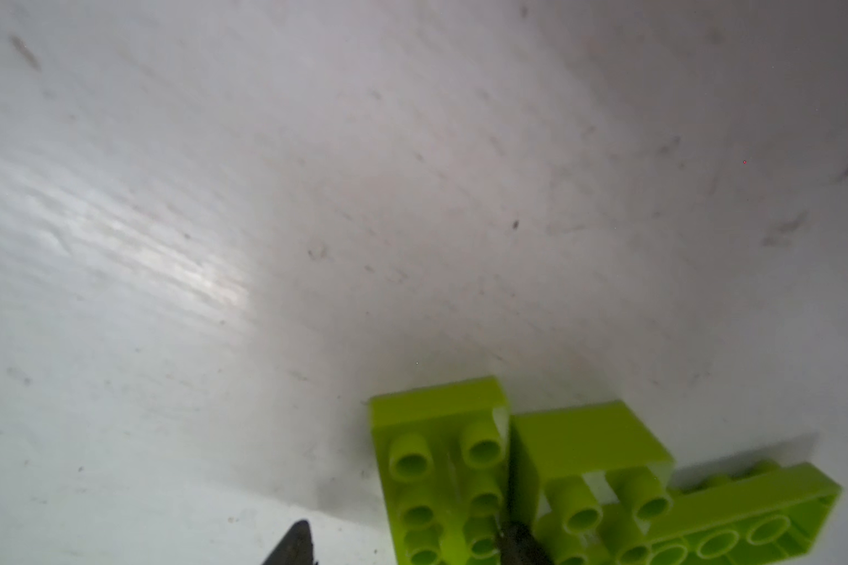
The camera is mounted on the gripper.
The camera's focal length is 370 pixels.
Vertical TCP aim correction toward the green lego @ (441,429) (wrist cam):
up
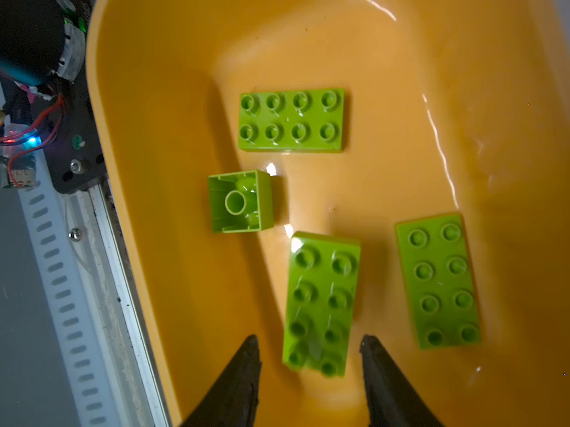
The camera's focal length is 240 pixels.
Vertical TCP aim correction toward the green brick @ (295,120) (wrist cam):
up
